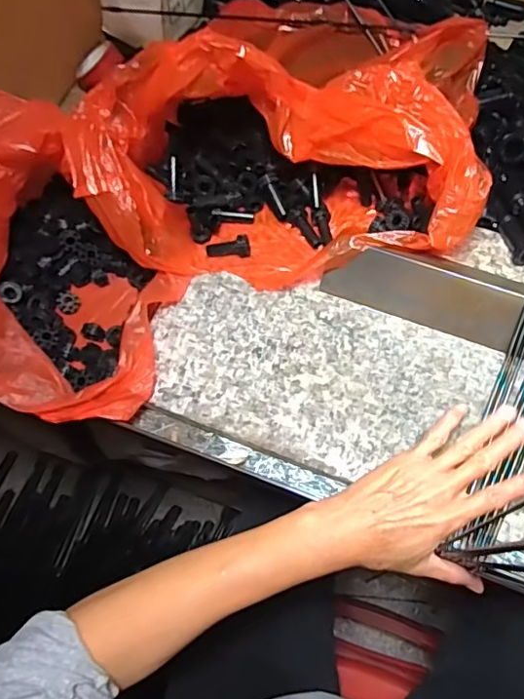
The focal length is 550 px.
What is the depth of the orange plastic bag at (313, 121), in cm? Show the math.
Edge pixels: (63, 169), (485, 169)
True size ≈ 36.2 cm
Apparent size = 485 - 63 = 422 px
Depth = focal length × true size / apparent size = 550 × 36.2 / 422 = 47.2 cm
